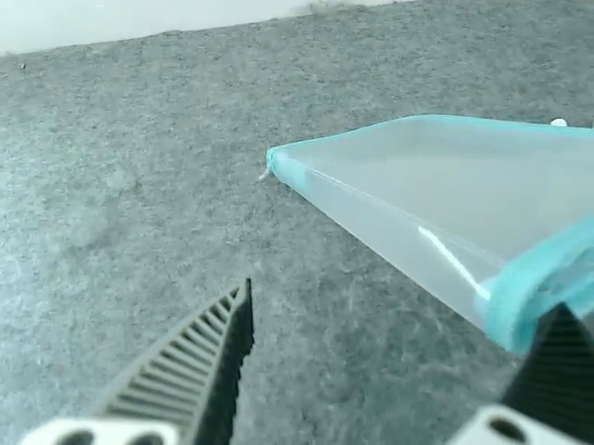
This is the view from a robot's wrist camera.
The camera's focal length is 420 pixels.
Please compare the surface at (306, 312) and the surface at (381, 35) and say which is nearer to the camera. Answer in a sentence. Looking at the surface at (306, 312) and the surface at (381, 35), what sits nearer the lens is the surface at (306, 312).
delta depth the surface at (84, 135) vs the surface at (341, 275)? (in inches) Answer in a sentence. The depth of the surface at (84, 135) minus the depth of the surface at (341, 275) comes out to 3 in.
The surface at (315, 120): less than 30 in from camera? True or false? True
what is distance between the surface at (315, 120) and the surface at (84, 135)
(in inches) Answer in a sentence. The vector from the surface at (315, 120) to the surface at (84, 135) has a length of 7 in.
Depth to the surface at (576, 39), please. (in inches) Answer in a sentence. The distance from the camera to the surface at (576, 39) is 13 in.
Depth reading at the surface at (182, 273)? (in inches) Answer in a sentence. Measured from the camera, the surface at (182, 273) is 10 in away.
